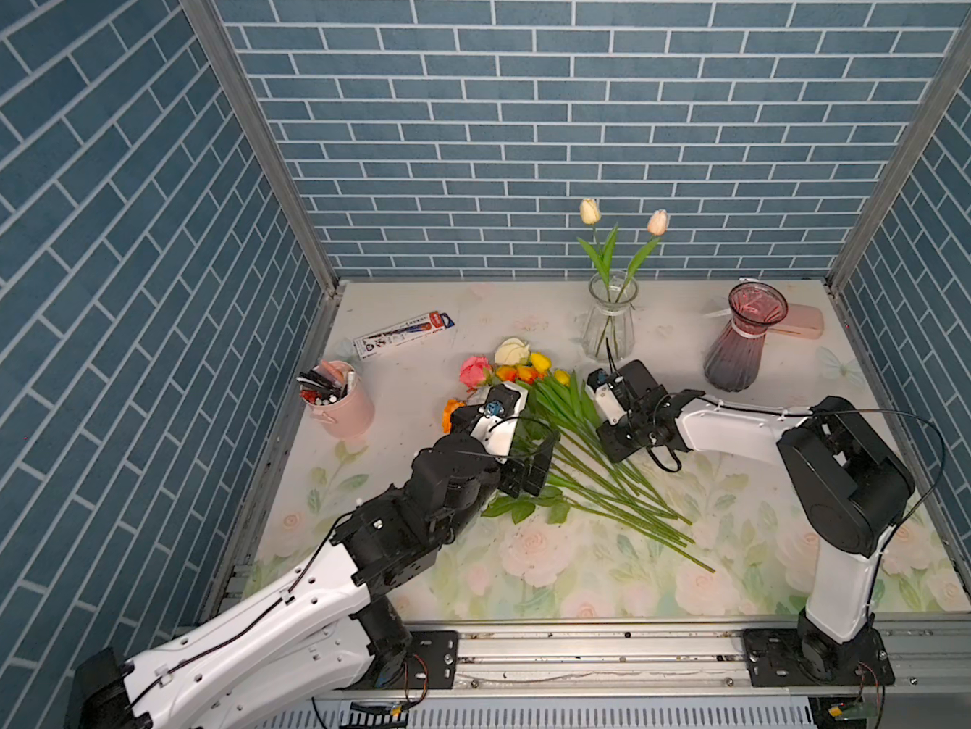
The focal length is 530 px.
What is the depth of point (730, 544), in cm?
86.5
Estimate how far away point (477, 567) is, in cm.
83.6
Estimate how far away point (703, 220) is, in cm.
113.9
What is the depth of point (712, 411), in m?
0.66
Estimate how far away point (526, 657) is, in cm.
76.4
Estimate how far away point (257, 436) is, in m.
0.98
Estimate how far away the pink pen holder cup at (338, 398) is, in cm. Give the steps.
Real span ≈ 9.8 cm
Edges: (315, 418), (362, 379)
Span in pixels = √((362 - 315)² + (418 - 379)²) = 61 px
Depth = focal length × real span / span in pixels = 530 × 9.8 / 61 = 85.1 cm
